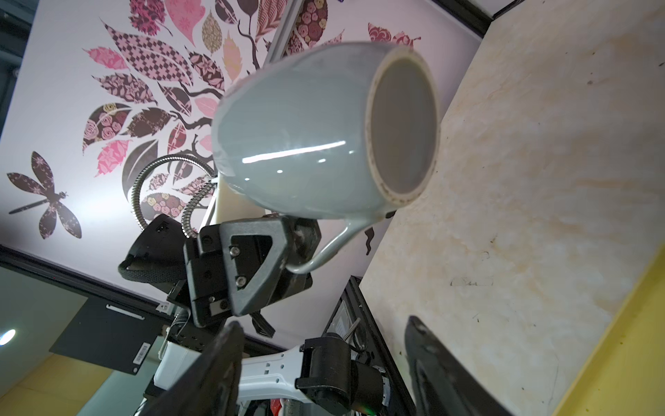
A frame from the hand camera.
what correction lines the end effector up with the blue mug @ <326, 126>? horizontal and vertical
Give it in cm.
0.3 to the right, 7.3 up
How far is the blue mug @ <326, 126> in front of your fingers, counting only the direction they point (cm)? Just the number.
1.7
